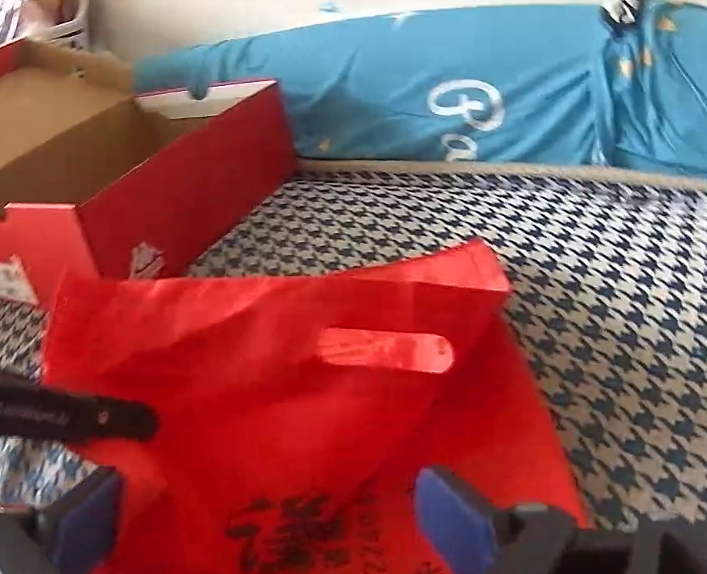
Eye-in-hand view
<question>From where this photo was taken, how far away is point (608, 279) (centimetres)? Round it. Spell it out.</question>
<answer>Forty-two centimetres</answer>
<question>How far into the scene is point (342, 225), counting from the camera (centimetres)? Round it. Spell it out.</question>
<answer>Fifty-eight centimetres</answer>
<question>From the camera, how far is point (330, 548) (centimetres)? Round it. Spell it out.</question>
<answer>Twenty-six centimetres</answer>
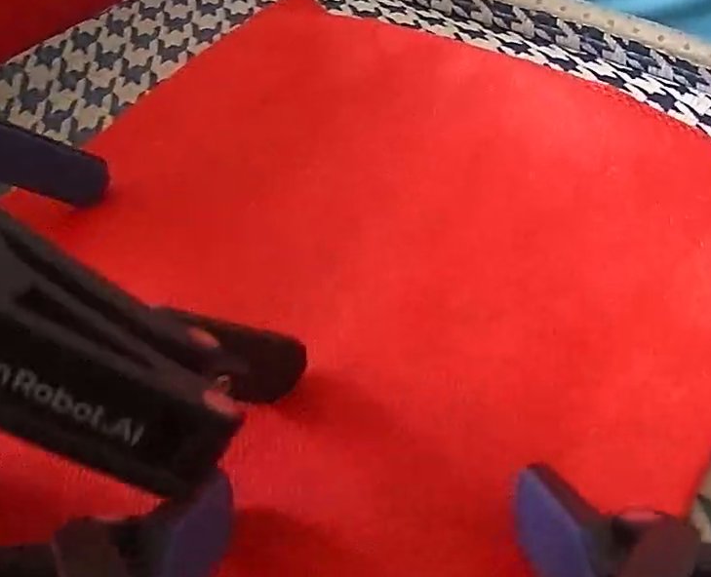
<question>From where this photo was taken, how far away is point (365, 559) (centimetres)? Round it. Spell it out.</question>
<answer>Fifteen centimetres</answer>
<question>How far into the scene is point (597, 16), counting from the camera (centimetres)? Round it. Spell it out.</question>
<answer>Thirty-two centimetres</answer>
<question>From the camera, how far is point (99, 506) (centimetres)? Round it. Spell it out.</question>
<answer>Sixteen centimetres</answer>
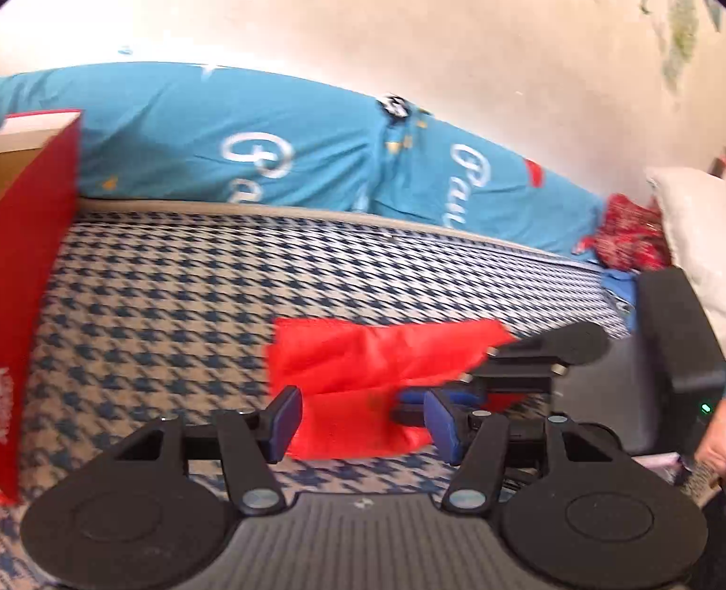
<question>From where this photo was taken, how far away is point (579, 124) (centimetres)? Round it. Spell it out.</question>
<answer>Sixty-five centimetres</answer>
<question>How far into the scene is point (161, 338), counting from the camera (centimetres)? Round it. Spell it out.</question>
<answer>Twenty-two centimetres</answer>
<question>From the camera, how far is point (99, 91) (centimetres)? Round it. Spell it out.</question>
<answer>Twenty-six centimetres</answer>
